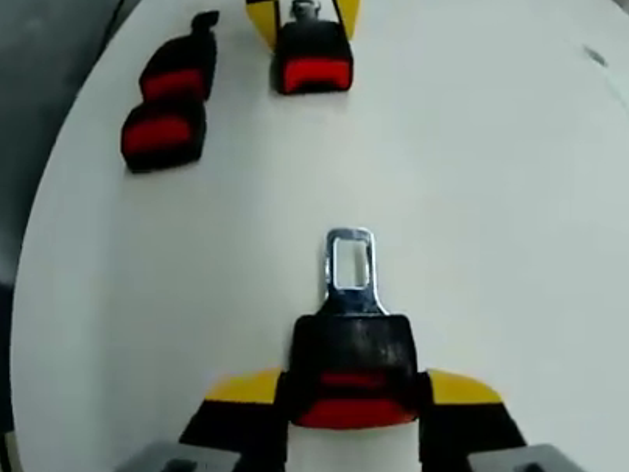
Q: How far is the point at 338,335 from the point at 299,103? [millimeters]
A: approximately 160 millimeters
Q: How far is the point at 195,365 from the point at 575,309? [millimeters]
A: approximately 213 millimeters
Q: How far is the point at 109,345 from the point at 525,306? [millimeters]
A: approximately 228 millimeters
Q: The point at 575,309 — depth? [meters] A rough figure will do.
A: approximately 0.15 meters
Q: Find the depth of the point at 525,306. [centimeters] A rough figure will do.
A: approximately 15 centimeters
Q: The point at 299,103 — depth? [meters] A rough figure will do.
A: approximately 0.22 meters
